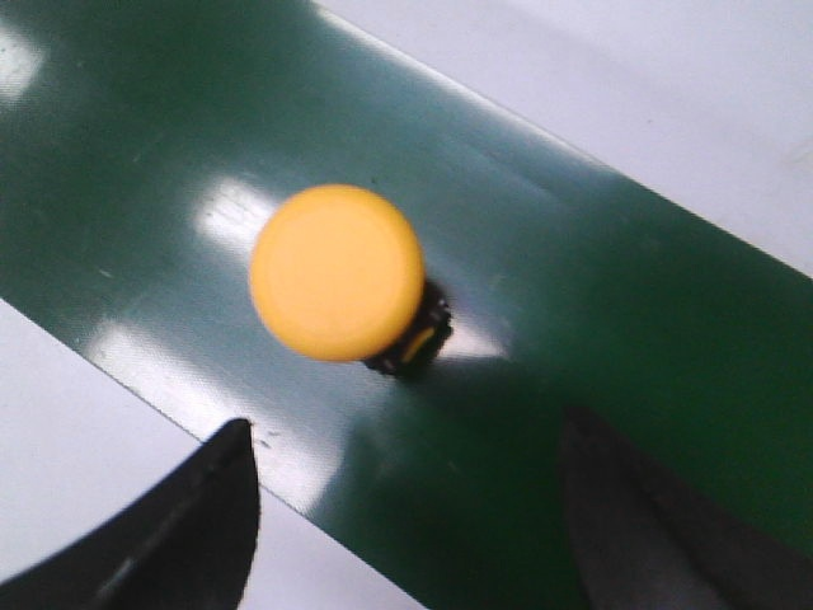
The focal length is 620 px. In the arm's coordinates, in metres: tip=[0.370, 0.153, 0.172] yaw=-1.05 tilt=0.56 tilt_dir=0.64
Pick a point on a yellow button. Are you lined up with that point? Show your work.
Yellow button: at (337, 261)
Going straight down, the gripper lands at: (436, 443)
Gap right in the image ≈ -0.016 m
Gap up in the image ≈ 0.039 m
Image right, in the arm's axes = (cos(yaw), sin(yaw)) = (cos(-1.05), sin(-1.05)) = (0.498, -0.867)
Image up, in the arm's axes = (-sin(yaw), cos(yaw)) = (0.867, 0.498)
Move = gap right · image right + gap up · image up = -0.016 · (0.498, -0.867) + 0.039 · (0.867, 0.498) = (0.026, 0.033) m
New position = tip + move = (0.370, 0.153) + (0.026, 0.033) = (0.396, 0.186) m
Distance to move = √(0.026² + 0.033²) = 0.042 m
Lined up (within 0.02 m)? 0.042 ≥ 0.02, so no
